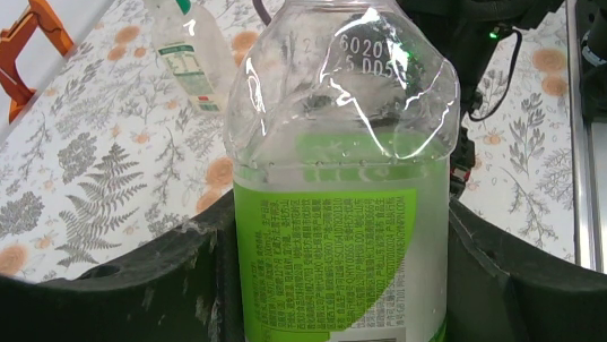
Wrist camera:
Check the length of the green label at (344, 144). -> The estimated length of the green label at (344, 144) is 2.8 cm.
